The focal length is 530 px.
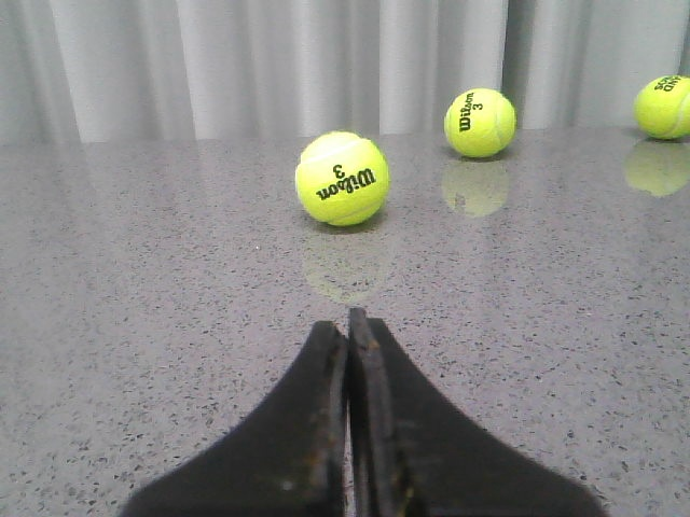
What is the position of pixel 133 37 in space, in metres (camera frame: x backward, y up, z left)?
(-0.619, 0.229, 0.247)

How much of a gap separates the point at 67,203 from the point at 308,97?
0.295 m

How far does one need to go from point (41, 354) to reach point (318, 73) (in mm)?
457

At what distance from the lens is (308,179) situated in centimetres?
36.6

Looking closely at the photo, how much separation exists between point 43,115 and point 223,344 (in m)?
0.545

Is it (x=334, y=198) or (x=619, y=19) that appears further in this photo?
(x=619, y=19)

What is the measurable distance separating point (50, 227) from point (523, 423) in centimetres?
37.3

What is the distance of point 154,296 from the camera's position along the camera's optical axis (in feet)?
1.017

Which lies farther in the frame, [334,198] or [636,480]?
[334,198]

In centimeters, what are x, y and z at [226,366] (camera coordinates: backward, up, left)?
(-24.8, -6.2, 5.6)

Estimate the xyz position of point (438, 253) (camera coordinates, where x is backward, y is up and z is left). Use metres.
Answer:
(-0.346, -0.012, -0.060)

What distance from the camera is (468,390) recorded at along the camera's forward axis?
0.742 ft

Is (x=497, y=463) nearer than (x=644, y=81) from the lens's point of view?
Yes

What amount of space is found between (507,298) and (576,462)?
111mm

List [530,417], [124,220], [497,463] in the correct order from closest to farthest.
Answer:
[497,463]
[530,417]
[124,220]

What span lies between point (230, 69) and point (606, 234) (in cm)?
45.8

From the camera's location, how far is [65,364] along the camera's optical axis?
0.254 metres

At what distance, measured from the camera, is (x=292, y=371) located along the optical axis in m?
0.097

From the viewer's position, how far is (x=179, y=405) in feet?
0.740

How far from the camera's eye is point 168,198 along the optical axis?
1.536 feet

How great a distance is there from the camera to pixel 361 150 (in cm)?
36.6

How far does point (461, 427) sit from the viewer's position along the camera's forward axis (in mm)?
76

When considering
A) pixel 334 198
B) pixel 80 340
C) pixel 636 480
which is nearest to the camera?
pixel 636 480
